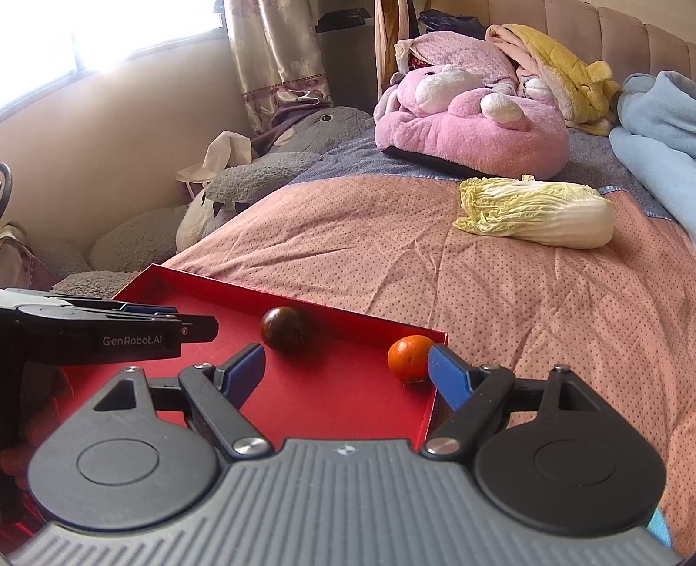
Split the photo with one vertical cut so the orange mandarin seen at (409, 357) and the napa cabbage land in different parts: is the orange mandarin seen at (409, 357) in the left or right part?
=> left
Tap the orange mandarin seen at (409, 357) on its side farthest from the dark brown-red fruit seen at (284, 329). Does it scoot right or left as the camera sees it?
=> left
Explaining to a person looking back at the camera: is the dark brown-red fruit seen at (284, 329) on their right or left relative to the napa cabbage?
=> right
If the dark brown-red fruit seen at (284, 329) and the napa cabbage were each packed in a box cut exactly to size, which box would the napa cabbage go into, the bigger box or the smaller box?
=> the bigger box
In a depth image where larger numbers mean farther from the camera, which would have the larger value, the napa cabbage or the orange mandarin seen at (409, 357)?
=> the napa cabbage
Which would take more copies to span the length of a table: the napa cabbage or the dark brown-red fruit seen at (284, 329)?
=> the dark brown-red fruit
